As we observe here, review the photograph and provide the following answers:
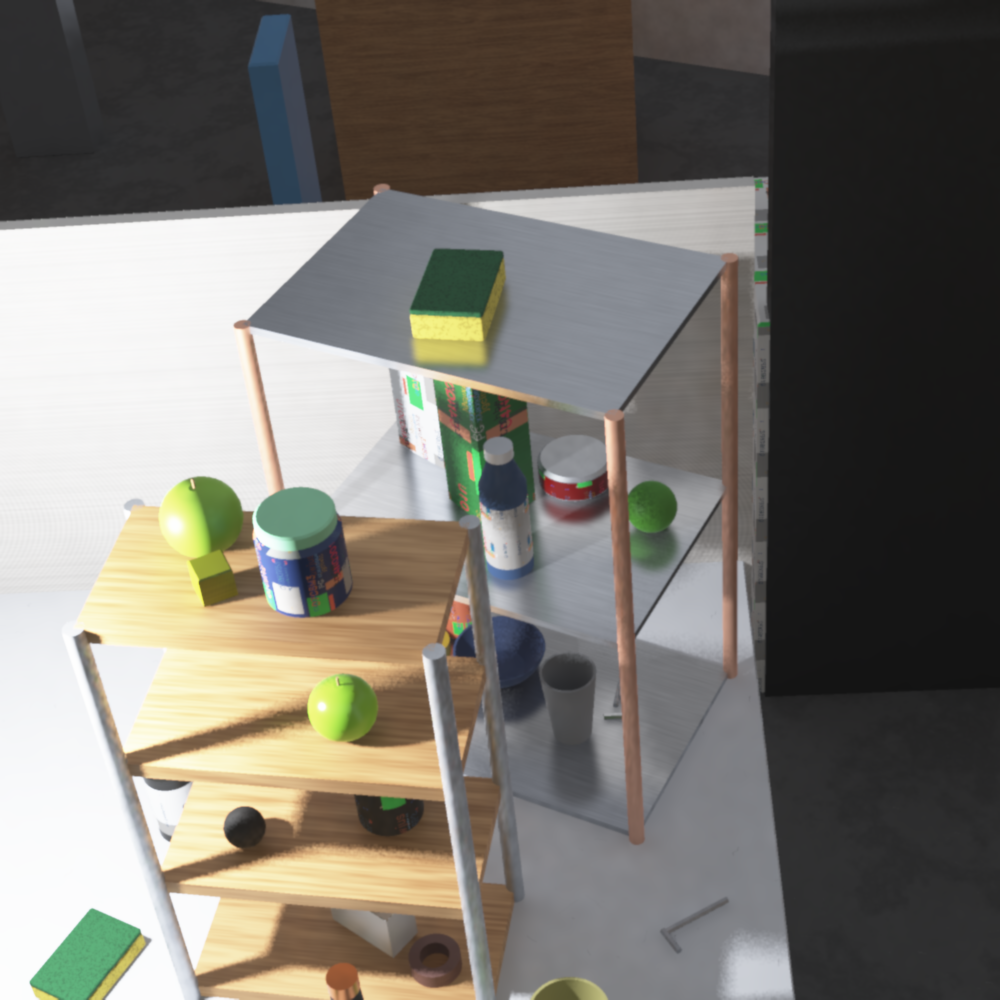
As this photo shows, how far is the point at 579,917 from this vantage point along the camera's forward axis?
1983 mm

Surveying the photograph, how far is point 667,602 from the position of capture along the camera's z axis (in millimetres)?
2350

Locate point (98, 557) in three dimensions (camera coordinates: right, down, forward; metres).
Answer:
(-0.535, 0.077, 2.422)

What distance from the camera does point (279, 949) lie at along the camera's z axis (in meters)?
1.962

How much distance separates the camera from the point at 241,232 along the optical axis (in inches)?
82.28

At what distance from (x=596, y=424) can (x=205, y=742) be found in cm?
74.2

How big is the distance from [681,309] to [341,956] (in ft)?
2.550

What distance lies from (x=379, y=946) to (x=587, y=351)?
0.685 metres

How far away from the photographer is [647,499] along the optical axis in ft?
6.415

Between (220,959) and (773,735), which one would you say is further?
(773,735)

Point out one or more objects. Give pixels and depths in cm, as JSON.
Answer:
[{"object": "cube", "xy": [212, 578], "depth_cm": 158.6}, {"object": "jar", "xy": [302, 552], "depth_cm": 153.0}]

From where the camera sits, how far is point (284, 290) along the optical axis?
1877mm

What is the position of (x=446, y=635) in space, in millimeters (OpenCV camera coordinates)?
(-68, 171, 2296)

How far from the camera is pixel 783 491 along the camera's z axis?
2.803m

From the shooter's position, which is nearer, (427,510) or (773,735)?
(427,510)

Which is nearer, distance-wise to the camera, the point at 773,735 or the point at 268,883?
the point at 268,883

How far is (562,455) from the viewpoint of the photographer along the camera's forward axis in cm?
205.2

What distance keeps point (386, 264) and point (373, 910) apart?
659 mm
